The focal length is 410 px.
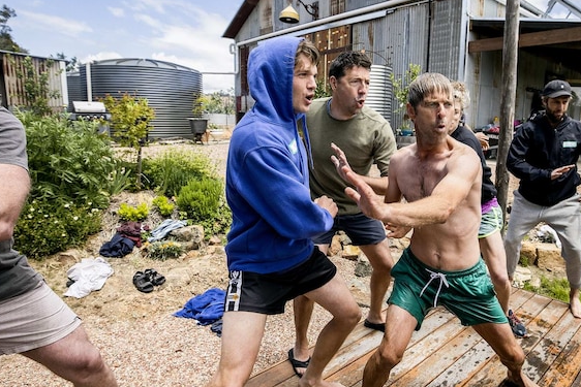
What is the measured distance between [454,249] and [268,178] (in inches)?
38.8

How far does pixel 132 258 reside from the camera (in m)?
5.13

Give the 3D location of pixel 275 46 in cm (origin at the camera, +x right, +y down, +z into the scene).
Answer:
(-6, -65, 184)

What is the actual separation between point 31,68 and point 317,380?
14220 millimetres

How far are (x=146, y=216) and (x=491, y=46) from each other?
7.88m

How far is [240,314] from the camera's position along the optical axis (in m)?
1.78

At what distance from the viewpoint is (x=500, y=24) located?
8.71 meters

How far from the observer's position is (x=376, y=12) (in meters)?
11.1

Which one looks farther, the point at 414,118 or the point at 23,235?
the point at 23,235

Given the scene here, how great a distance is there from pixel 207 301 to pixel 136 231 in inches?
72.1

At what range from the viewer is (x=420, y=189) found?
2.02m

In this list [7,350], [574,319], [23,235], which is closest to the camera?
[7,350]

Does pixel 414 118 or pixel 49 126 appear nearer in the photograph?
pixel 414 118

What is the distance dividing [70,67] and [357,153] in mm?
17596

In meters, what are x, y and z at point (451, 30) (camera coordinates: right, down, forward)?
(3.90, -3.96, 9.36)

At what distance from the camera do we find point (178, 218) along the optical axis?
5.91 meters

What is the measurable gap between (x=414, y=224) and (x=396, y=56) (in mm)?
10244

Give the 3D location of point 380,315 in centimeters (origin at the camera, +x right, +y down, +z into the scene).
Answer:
(68, 91, 299)

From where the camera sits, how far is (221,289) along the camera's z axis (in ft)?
14.6

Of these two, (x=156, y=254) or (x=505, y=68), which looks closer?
(x=505, y=68)

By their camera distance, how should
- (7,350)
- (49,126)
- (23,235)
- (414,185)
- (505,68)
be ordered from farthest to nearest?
(49,126)
(23,235)
(505,68)
(414,185)
(7,350)

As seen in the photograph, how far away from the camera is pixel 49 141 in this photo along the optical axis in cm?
572

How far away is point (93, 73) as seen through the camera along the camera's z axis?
654 inches
